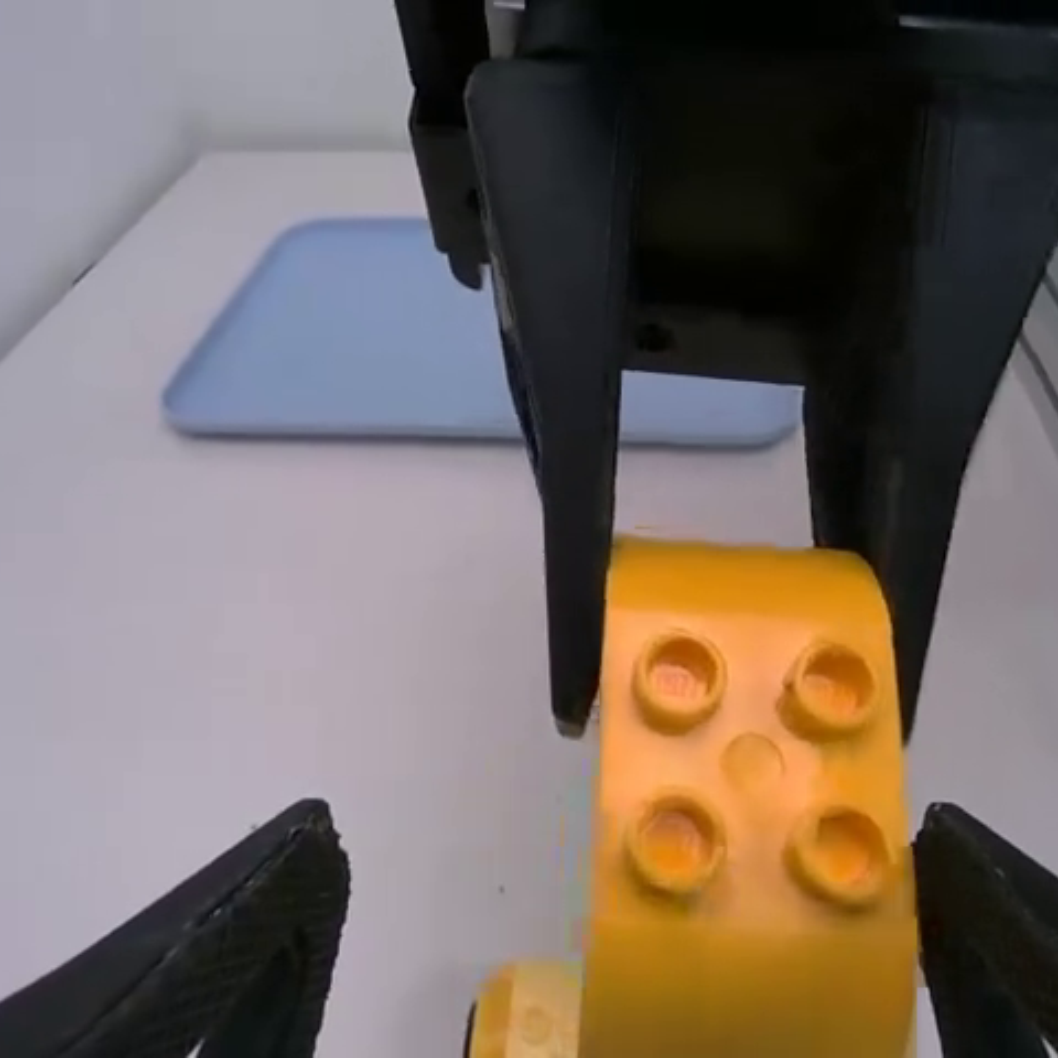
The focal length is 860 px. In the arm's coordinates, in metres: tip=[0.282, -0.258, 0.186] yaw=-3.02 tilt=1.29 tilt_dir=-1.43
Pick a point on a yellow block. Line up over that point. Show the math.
Yellow block: pixel (754, 931)
Spot straight below the gripper: (622, 849)
Gap right in the image ~ 0.013 m
Gap up in the image ~ -0.013 m
Image right, in the arm's axes = (cos(yaw), sin(yaw)) = (cos(-3.02), sin(-3.02)) = (-0.993, -0.121)
Image up, in the arm's axes = (-sin(yaw), cos(yaw)) = (0.121, -0.993)
Move = gap right * image right + gap up * image up = 0.013 * (-0.993, -0.121) + (-0.013) * (0.121, -0.993) = (-0.014, 0.011) m
New position = tip + move = (0.282, -0.258) + (-0.014, 0.011) = (0.268, -0.247) m
Length of the move = sqrt((-0.014)**2 + 0.011**2) = 0.018 m
Lined up already (within 0.02 m)? 0.018 < 0.02, so yes
